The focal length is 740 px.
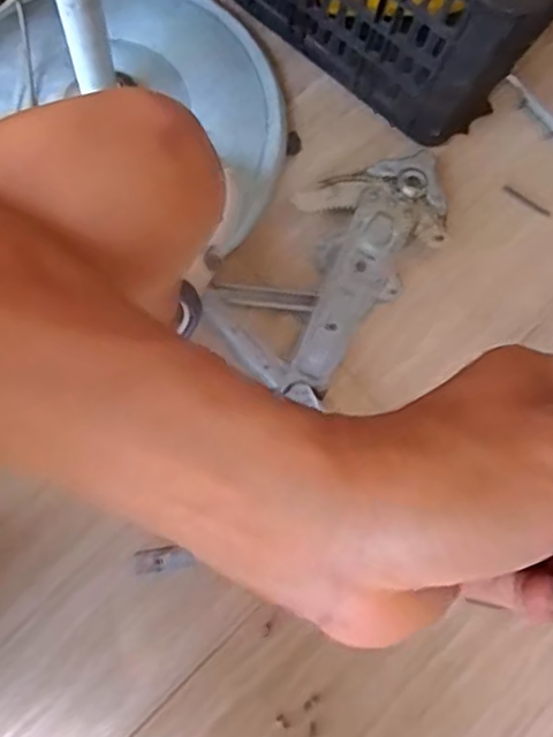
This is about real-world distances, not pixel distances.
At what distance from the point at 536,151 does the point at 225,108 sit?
1.183ft

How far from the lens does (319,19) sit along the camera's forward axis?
0.744 m

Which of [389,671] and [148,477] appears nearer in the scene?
[148,477]

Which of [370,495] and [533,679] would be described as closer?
[370,495]

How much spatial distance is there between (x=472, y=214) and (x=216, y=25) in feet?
1.178

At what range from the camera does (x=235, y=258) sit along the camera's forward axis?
31.17 inches

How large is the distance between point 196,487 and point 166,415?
0.072ft

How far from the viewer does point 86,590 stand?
2.375 ft

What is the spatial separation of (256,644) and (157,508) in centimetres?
54.0

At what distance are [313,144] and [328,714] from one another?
0.564 metres

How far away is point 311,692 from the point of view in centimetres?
72.8

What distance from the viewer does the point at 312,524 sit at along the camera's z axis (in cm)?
21.1

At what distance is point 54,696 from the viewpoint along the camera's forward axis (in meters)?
0.717

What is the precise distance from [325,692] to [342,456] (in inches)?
22.84

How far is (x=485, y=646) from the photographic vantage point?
0.736 meters

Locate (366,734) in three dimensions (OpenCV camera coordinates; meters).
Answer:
(0.079, 0.313, 0.732)

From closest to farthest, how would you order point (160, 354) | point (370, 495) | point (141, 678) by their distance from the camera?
point (370, 495)
point (160, 354)
point (141, 678)

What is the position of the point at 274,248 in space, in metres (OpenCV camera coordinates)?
(-0.002, -0.133, 0.782)

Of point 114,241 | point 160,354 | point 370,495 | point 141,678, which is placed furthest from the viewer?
point 141,678

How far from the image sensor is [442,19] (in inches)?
24.17

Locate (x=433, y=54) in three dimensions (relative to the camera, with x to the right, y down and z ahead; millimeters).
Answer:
(153, -305, 675)

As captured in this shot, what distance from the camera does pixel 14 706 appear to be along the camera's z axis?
0.714 metres
